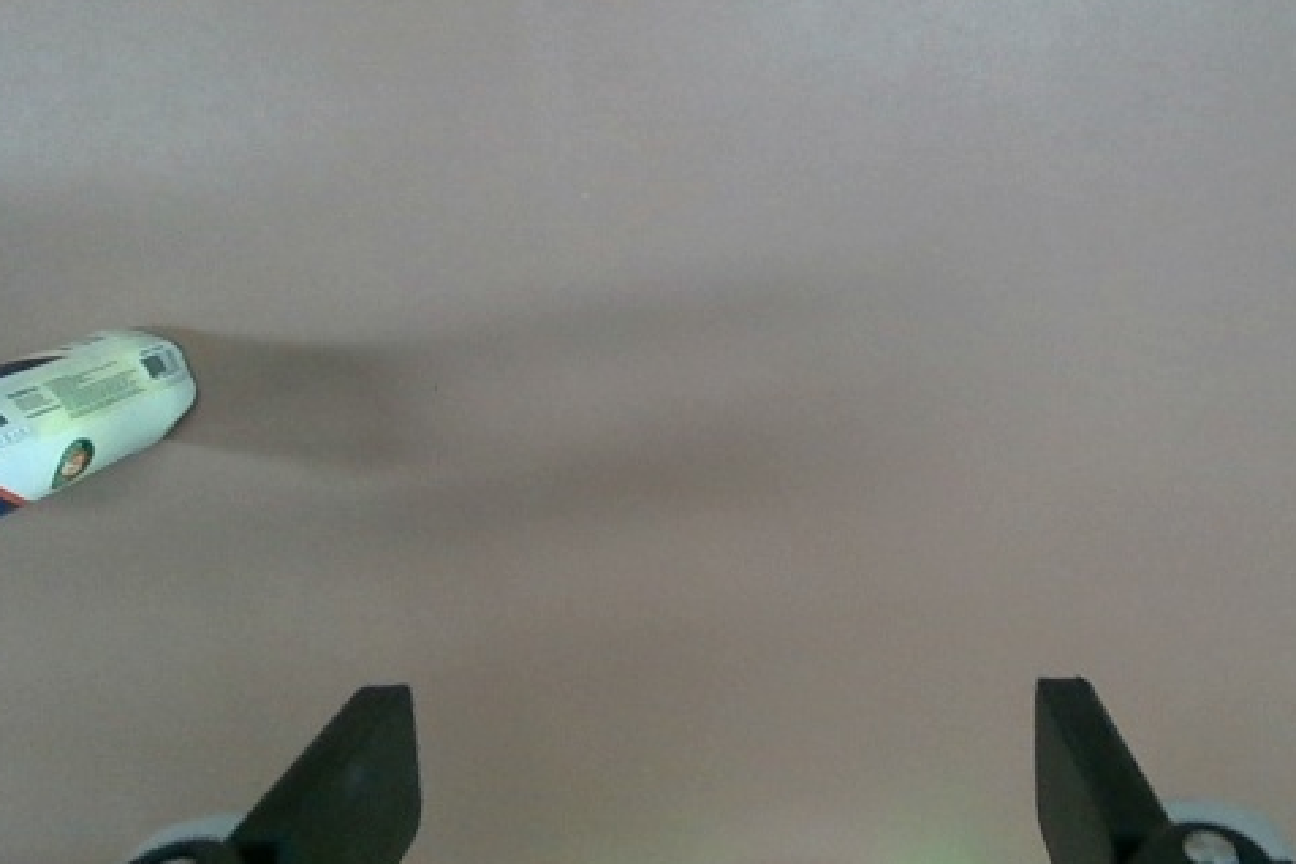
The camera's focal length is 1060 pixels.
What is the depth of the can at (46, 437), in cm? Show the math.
Physical size ~ 6.9 cm
Edge pixels: (12, 365), (69, 486)
Apparent size = sqrt((69 - 12)**2 + (486 - 365)**2) = 134 px
Distance = focal length * physical size / apparent size = 1060 * 6.9 / 134 = 54.6 cm
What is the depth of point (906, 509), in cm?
66.6
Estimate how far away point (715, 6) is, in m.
0.610
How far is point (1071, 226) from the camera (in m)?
0.630
